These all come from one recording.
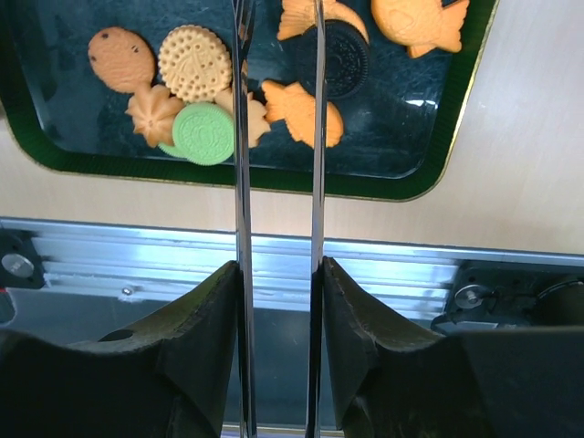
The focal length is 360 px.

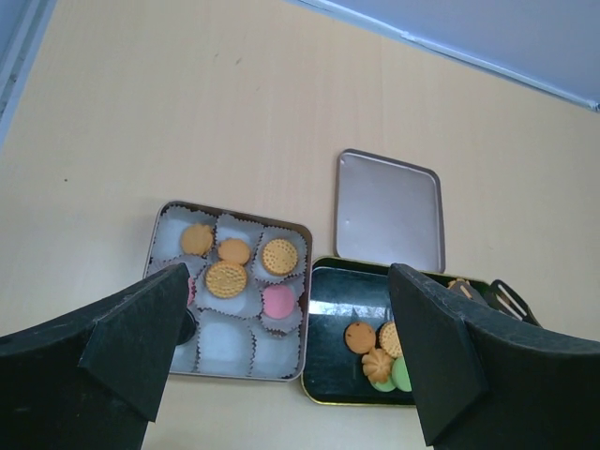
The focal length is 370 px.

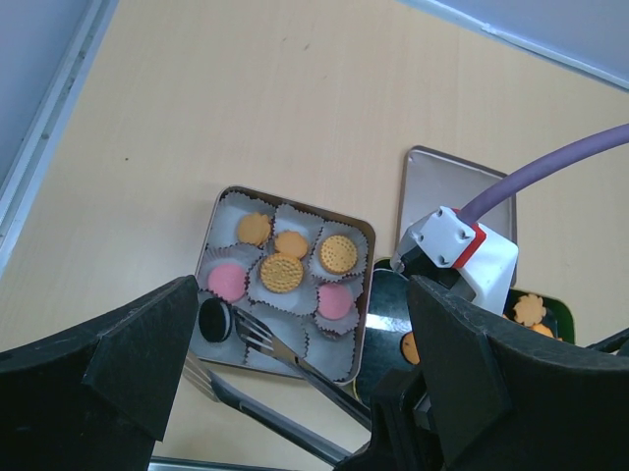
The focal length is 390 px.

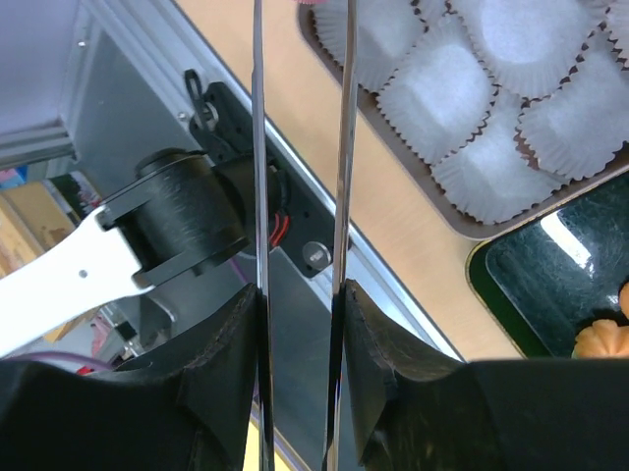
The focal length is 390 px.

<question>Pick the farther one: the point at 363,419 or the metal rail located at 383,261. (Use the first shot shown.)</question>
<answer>The metal rail located at 383,261.</answer>
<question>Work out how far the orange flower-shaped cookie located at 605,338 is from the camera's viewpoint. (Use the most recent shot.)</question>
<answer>24.5 centimetres.</answer>
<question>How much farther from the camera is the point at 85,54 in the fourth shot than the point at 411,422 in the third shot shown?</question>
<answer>28.6 centimetres.</answer>
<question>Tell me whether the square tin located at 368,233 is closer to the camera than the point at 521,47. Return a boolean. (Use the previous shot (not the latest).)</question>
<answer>True</answer>
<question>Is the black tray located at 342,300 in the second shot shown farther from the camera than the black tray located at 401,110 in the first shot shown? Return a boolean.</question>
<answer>True</answer>
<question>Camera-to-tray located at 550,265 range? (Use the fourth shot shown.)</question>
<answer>25.9 centimetres.</answer>
